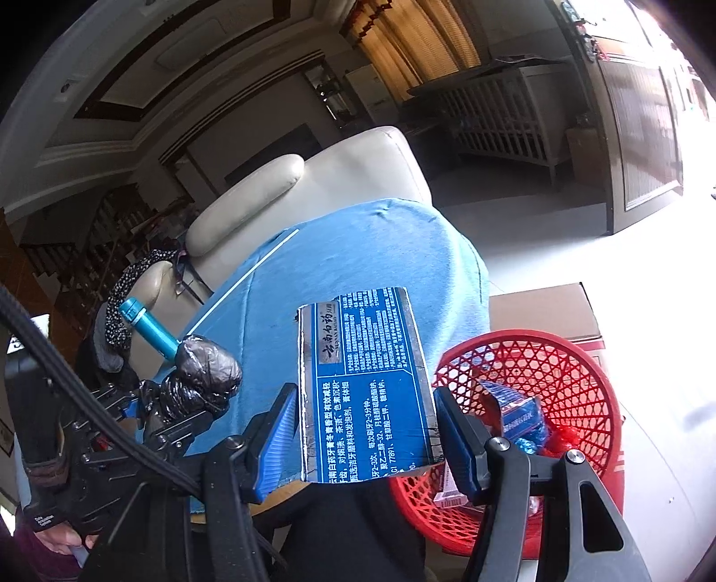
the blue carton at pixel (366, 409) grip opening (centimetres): 5.5
